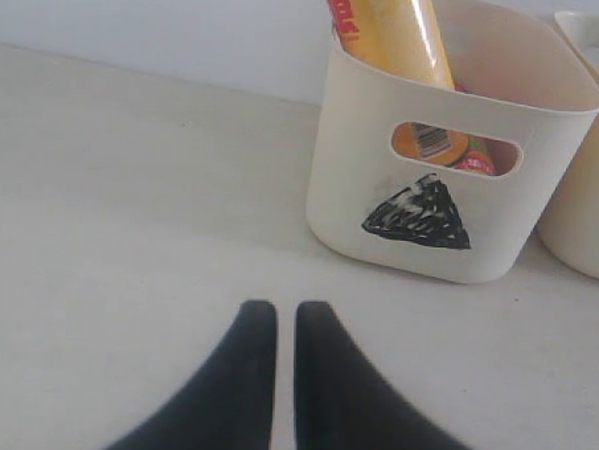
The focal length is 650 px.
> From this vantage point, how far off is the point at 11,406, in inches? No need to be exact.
13 inches.
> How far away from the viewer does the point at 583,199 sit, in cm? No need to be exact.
48 centimetres.
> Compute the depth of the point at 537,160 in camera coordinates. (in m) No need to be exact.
0.40 metres.
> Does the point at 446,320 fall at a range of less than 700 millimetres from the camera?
Yes.
